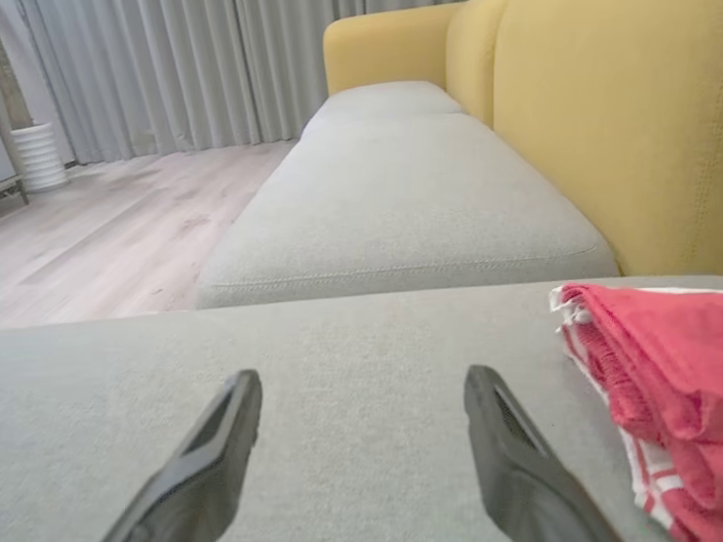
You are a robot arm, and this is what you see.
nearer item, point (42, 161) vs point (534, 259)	point (534, 259)
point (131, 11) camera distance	11.6 feet
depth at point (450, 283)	2.1 feet
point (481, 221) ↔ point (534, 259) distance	0.3 feet
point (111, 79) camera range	12.1 feet
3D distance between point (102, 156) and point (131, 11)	3.3 feet
